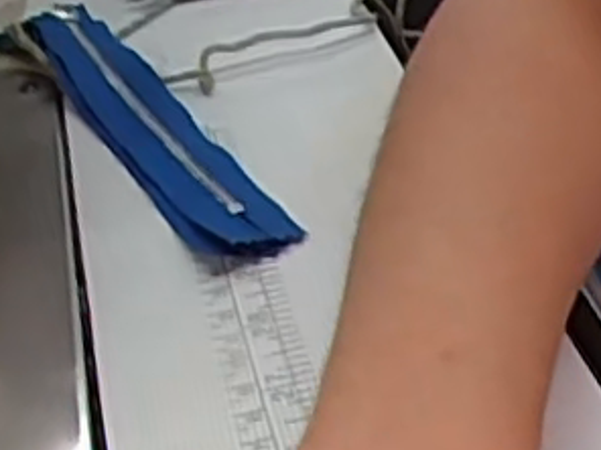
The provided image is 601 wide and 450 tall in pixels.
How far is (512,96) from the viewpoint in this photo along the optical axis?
0.30 meters

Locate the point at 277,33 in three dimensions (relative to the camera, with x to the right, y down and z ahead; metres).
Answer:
(-0.009, -0.070, 0.448)

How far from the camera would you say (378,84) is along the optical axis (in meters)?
0.42

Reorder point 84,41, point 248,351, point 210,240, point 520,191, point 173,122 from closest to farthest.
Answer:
1. point 520,191
2. point 248,351
3. point 210,240
4. point 173,122
5. point 84,41

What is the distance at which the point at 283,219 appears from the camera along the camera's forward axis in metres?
0.36

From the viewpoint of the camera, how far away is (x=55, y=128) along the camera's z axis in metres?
0.42

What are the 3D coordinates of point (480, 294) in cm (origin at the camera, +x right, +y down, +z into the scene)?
(3.8, 1.5, 25.8)

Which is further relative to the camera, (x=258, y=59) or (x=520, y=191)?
(x=258, y=59)

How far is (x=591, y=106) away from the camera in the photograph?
0.994 feet

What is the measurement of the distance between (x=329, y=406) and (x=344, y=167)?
5.87 inches

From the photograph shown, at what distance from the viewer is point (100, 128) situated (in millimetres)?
417

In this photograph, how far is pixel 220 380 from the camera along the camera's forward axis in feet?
1.03

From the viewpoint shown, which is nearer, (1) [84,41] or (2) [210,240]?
(2) [210,240]

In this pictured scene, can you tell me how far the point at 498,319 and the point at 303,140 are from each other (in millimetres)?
157

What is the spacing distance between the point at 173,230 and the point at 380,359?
0.449 ft

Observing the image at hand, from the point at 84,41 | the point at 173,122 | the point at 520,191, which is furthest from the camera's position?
the point at 84,41

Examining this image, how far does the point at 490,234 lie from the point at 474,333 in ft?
0.11

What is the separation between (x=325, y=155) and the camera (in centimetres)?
38.9

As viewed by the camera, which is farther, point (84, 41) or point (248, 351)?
point (84, 41)

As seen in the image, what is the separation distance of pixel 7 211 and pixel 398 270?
0.609 ft

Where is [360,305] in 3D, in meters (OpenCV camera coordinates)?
(0.013, 0.017, 0.262)

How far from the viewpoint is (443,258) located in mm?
265
